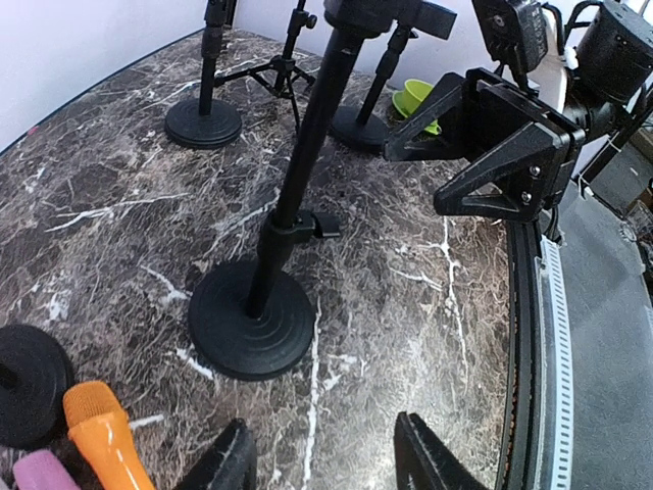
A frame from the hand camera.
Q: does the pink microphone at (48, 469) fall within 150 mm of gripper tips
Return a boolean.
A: False
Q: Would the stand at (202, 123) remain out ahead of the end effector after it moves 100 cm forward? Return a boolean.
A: False
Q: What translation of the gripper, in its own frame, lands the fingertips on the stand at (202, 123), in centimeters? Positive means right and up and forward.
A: [-15.8, 6.3, 39.4]
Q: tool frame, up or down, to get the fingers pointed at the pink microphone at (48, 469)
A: down
